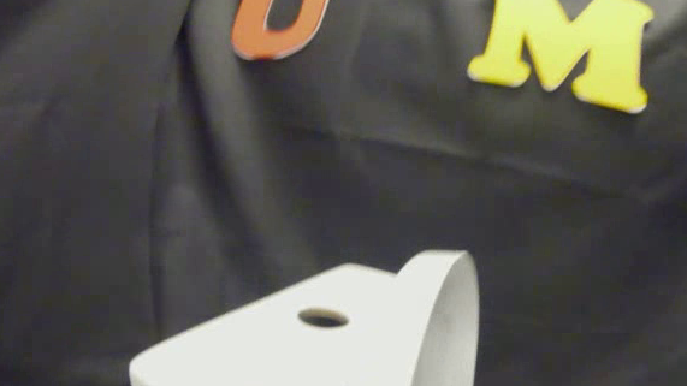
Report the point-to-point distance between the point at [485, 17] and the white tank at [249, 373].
35.2 inches.
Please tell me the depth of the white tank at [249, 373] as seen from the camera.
8.8 inches.
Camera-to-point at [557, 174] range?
29.7 inches.
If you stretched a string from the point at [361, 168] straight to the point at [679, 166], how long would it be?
30.0 inches.
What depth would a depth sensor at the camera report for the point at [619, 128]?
26.8 inches.
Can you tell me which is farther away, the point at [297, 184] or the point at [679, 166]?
The point at [297, 184].
